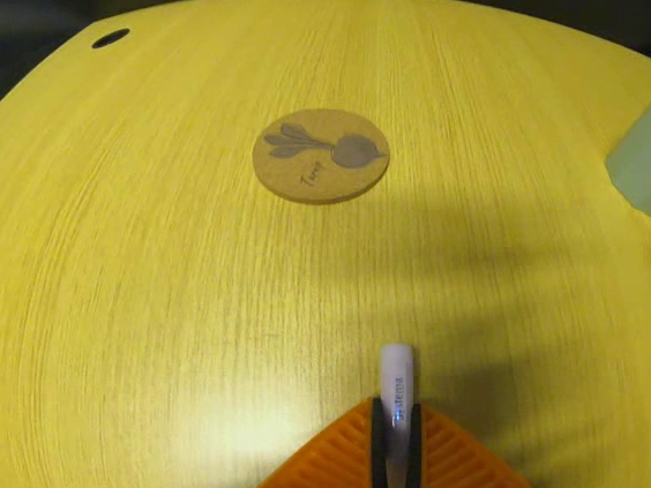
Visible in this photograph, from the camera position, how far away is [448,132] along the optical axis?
22.8cm

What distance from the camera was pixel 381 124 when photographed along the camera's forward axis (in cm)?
23.1

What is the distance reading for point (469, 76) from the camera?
0.897 ft

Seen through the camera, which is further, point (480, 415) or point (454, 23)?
point (454, 23)

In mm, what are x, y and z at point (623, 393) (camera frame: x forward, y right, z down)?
(134, 156, 93)

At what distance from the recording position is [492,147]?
22.2cm

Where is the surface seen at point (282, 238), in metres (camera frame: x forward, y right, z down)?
(0.188, -0.022, -0.003)

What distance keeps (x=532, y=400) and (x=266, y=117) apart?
9.88 inches

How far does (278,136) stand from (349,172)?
0.185 ft

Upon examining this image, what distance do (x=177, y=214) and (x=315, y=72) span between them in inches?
6.66

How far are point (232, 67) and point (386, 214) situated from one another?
0.697 ft

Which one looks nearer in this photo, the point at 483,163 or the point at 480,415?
the point at 480,415

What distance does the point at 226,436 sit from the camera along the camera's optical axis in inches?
5.48

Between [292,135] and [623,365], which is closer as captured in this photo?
[623,365]

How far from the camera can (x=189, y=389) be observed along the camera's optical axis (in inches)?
5.89

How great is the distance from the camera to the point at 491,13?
0.375 metres

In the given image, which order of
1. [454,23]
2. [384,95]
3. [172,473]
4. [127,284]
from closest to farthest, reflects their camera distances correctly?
[172,473] < [127,284] < [384,95] < [454,23]

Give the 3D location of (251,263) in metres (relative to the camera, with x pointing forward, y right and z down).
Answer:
(0.181, -0.037, 0.011)

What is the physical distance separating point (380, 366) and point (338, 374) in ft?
0.063

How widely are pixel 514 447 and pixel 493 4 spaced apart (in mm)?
634

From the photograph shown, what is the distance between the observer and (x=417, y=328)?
162 millimetres

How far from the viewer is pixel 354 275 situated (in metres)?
0.177

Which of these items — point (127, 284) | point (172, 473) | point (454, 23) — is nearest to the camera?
point (172, 473)
